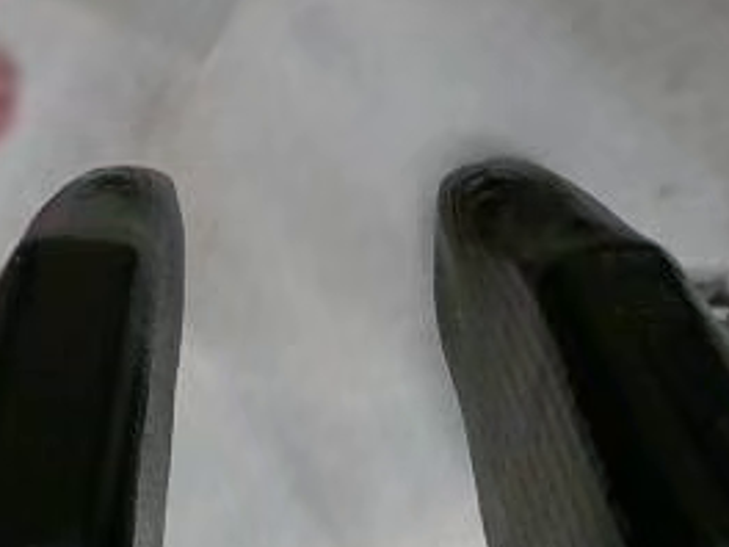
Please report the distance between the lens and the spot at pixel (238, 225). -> The range from the camera to the spot at pixel (238, 225) is 26.8 inches.
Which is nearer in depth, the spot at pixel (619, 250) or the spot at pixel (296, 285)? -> Between the spot at pixel (619, 250) and the spot at pixel (296, 285), the lens is nearest to the spot at pixel (619, 250).
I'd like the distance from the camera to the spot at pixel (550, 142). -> Looking through the camera, the spot at pixel (550, 142) is about 26.4 inches away.
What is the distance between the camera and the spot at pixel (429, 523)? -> The scene depth at the spot at pixel (429, 523) is 27.0 inches.
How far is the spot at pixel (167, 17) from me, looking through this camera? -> From where the picture was taken, the spot at pixel (167, 17) is about 26.5 inches away.
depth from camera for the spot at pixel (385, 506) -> The distance between the lens and the spot at pixel (385, 506) is 27.0 inches.
